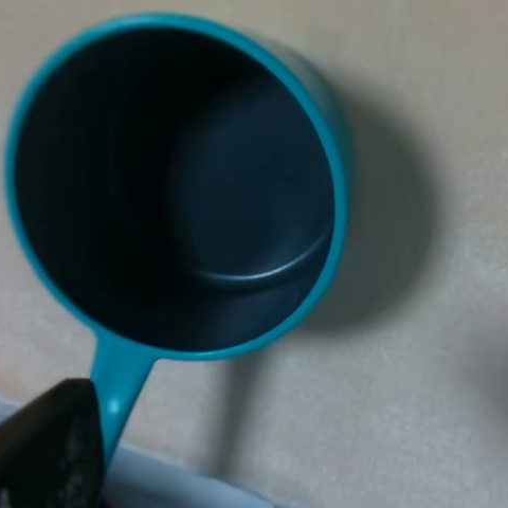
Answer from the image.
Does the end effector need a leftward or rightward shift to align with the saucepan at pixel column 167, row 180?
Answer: Left.
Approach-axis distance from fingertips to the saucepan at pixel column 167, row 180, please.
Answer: 6.4 inches.
